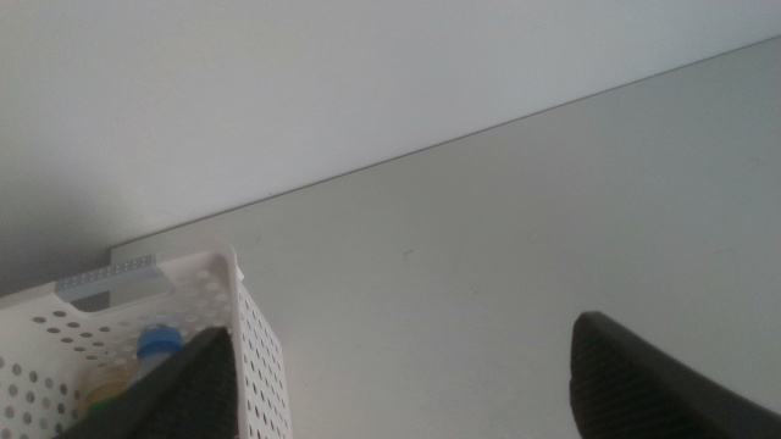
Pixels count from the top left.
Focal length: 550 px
Looking down the gripper's axis, the fingertips are behind the blue cap at 155,342 by 10.2 inches.
Relative to the end effector, the blue cap at 155,342 falls on the left.
